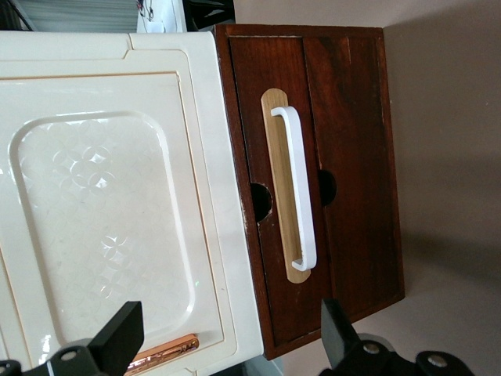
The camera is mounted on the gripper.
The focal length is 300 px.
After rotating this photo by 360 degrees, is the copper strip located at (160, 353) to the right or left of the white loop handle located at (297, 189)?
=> Left
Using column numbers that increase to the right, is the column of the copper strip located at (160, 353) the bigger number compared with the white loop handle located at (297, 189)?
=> No
